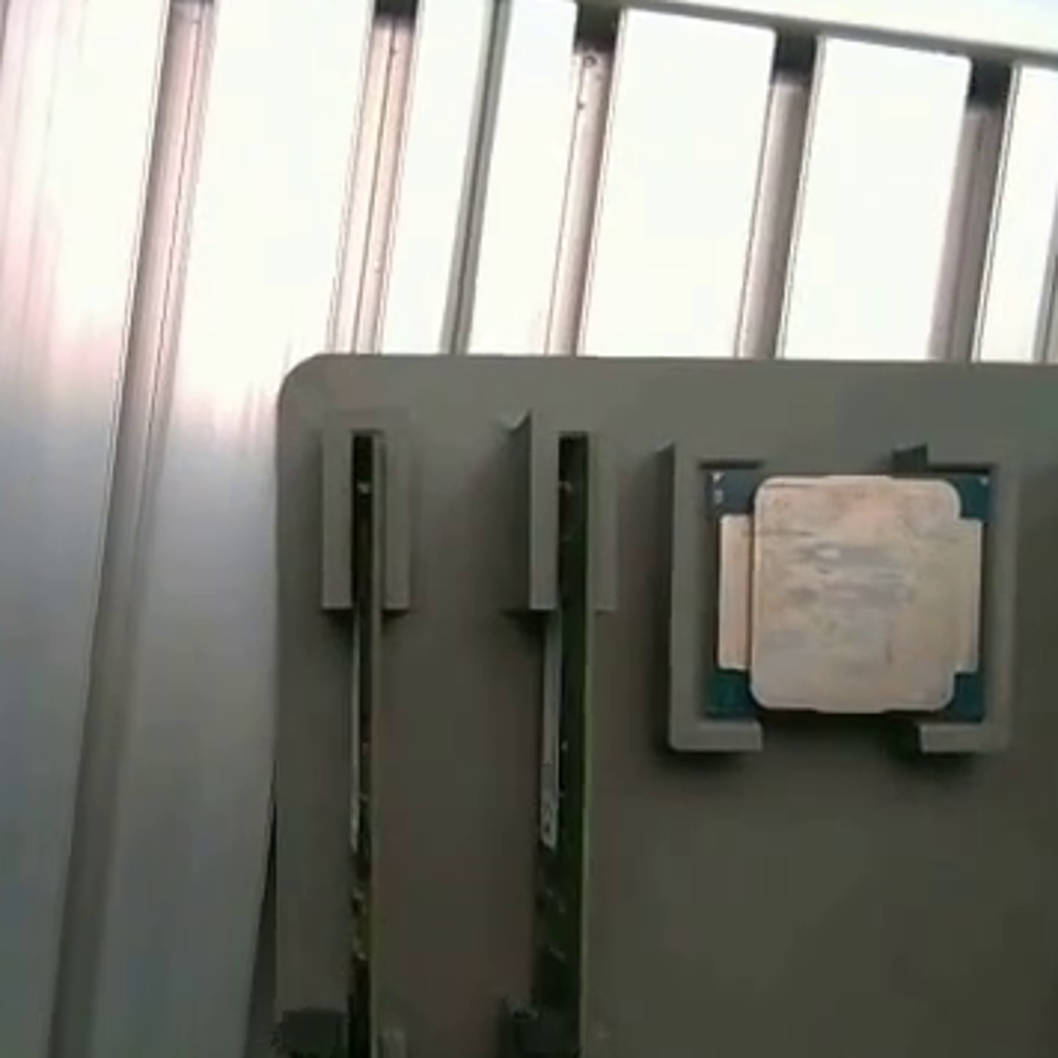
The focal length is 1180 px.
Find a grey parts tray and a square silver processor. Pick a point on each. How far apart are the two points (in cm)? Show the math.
Grey parts tray: at (824, 896), depth ≈ 23.0 cm
Square silver processor: at (866, 563), depth ≈ 21.4 cm
Gap across the image ≈ 6.4 cm
Depth gap = 23.0 - 21.4 = 1.6 cm
Total distance = sqrt(gap across the image^2 + depth gap^2) = sqrt(6.4^2 + 1.6^2) = 6.6 cm
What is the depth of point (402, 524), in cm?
20.6
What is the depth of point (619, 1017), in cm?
23.0
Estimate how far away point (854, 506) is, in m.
0.21
